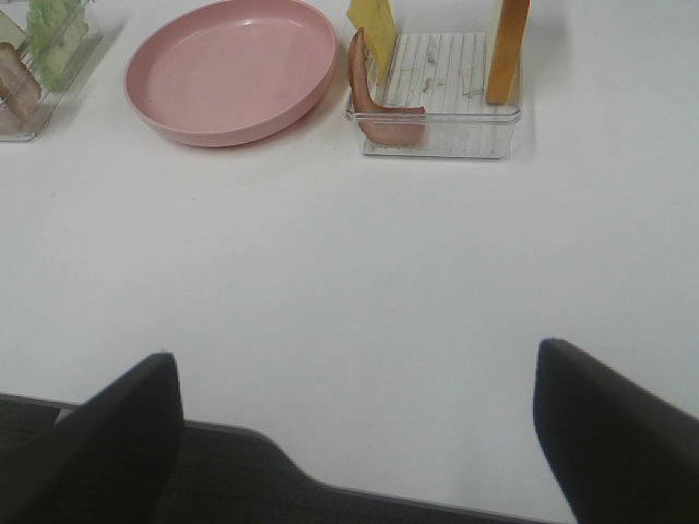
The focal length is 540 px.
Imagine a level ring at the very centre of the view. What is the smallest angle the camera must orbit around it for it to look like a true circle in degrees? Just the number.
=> 34
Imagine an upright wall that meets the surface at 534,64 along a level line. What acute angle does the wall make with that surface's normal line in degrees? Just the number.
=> 0
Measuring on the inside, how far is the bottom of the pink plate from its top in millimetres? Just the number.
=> 23
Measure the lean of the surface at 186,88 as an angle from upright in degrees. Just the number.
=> 88
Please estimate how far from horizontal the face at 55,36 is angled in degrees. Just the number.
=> 86
